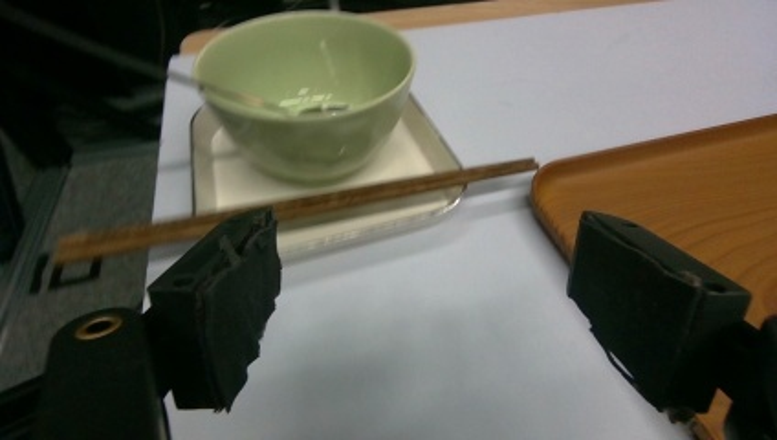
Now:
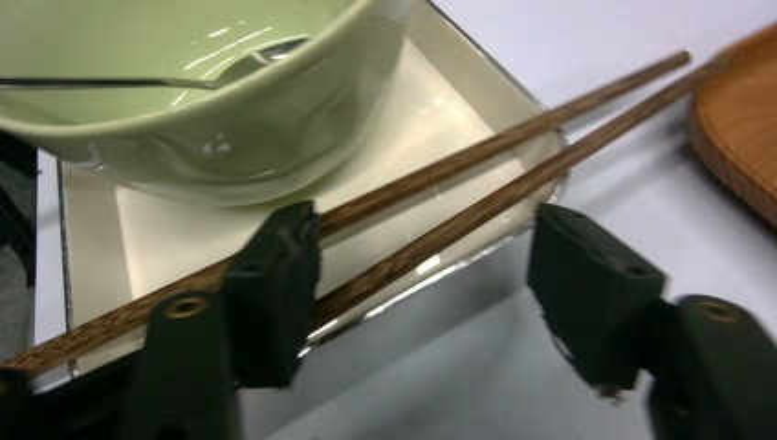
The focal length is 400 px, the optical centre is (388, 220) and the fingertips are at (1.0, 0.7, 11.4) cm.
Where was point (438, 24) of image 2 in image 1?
[418, 117]
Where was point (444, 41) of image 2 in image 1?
[420, 125]
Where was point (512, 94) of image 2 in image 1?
[447, 159]
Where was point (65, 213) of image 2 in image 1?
[194, 161]
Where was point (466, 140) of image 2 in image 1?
[421, 176]
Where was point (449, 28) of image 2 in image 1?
[423, 120]
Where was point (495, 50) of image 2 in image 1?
[447, 135]
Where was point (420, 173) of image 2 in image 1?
[394, 181]
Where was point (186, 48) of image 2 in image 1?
[283, 93]
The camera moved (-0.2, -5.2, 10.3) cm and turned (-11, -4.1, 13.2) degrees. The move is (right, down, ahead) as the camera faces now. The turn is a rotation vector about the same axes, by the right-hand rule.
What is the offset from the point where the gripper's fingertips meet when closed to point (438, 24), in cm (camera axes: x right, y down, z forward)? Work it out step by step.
In image 1: (418, 117)
Lens distortion: small
With the camera's turn undone = (418, 117) rotated by (11, 4.1, -13.2) degrees = (414, 21)
Disparity in x = 414 - 438 = -24 px
Pixels from centre = 414 - 388 = 26 px
Depth = (focal length * move right - pixels from centre * move ahead) / disparity = (400 * (-0.2) - 26 * 10.3) / (-24) = (-80 - 267.8) / (-24) = -347.8 / (-24) = 14.5 cm
Right of the camera = (x - centre x) * depth / focal length = (438 - 388) * 14.5 / 400 = 1.8 cm
Down from the camera = (y - centre y) * depth / focal length = (24 - 220) * 14.5 / 400 = -7.1 cm
From the fingertips = (right, down, depth) - fingertips = (1.8, -7.1, 14.5) - (1.0, 0.7, 11.4) = (0.8, -7.8, 3.1) cm
Between the fingers? no
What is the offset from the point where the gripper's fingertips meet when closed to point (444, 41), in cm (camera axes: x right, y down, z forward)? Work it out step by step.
In image 1: (420, 125)
Lens distortion: small, but the shift is too small to rely on once the turn is undone
Estimated depth ≈ 14.8 cm
Right of the camera = (x - centre x) * depth / focal length = (444 - 388) * 14.8 / 400 = 2.1 cm
Down from the camera = (y - centre y) * depth / focal length = (41 - 220) * 14.8 / 400 = -6.6 cm
From the fingertips = (right, down, depth) - fingertips = (2.1, -6.6, 14.8) - (1.0, 0.7, 11.4) = (1.1, -7.3, 3.4) cm
Between the fingers? no
